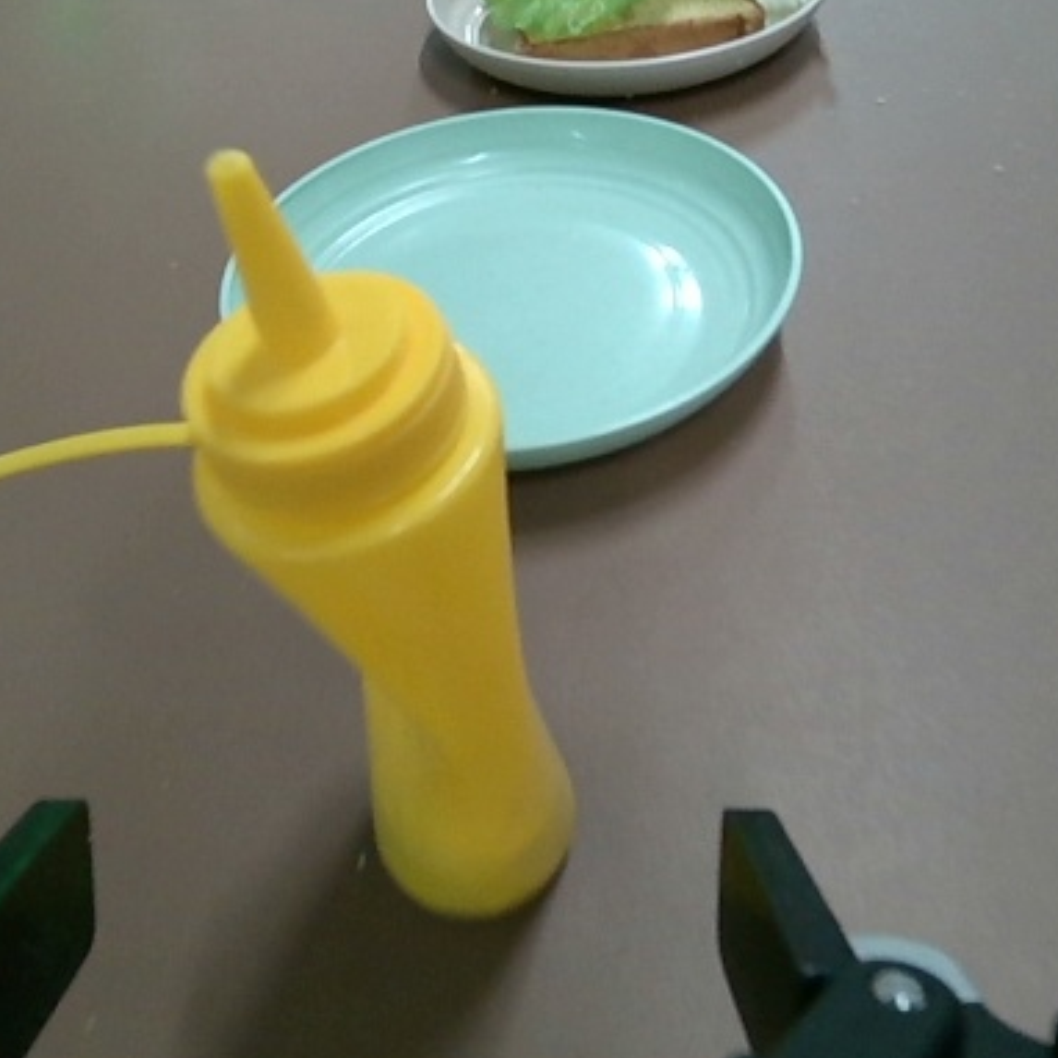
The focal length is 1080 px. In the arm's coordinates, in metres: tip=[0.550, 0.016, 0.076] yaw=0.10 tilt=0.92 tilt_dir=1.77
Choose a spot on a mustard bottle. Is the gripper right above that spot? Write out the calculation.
Mustard bottle: at (347, 427)
Where the gripper would land: (480, 997)
Offset right in the image ≈ 0.001 m
Offset up in the image ≈ 0.023 m
Image right, in the arm's axes = (cos(yaw), sin(yaw)) = (cos(0.10), sin(0.10)) = (0.995, 0.100)
Image up, in the arm's axes = (-sin(yaw), cos(yaw)) = (-0.100, 0.995)
Move = offset right × image right + offset up × image up = 0.001 × (0.995, 0.100) + 0.023 × (-0.100, 0.995) = (-0.001, 0.023) m
Goal = tip + move = (0.550, 0.016) + (-0.001, 0.023) = (0.549, 0.039) m
Length of the move = √((-0.001)² + 0.023²) = 0.023 m
Lined up (within 0.02 m)? 0.023 ≥ 0.02, so no
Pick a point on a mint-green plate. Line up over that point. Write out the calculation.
Mint-green plate: at (605, 256)
Where the gripper would land: (480, 997)
Offset right in the image ≈ 0.047 m
Offset up in the image ≈ 0.253 m
Image right, in the arm's axes = (cos(yaw), sin(yaw)) = (cos(0.10), sin(0.10)) = (0.995, 0.100)
Image up, in the arm's axes = (-sin(yaw), cos(yaw)) = (-0.100, 0.995)
Move = offset right × image right + offset up × image up = 0.047 × (0.995, 0.100) + 0.253 × (-0.100, 0.995) = (0.021, 0.256) m
Goal = tip + move = (0.550, 0.016) + (0.021, 0.256) = (0.571, 0.272) m
Length of the move = √(0.021² + 0.256²) = 0.257 m
Lined up before moving (within 0.02 m)? 0.257 ≥ 0.02, so no
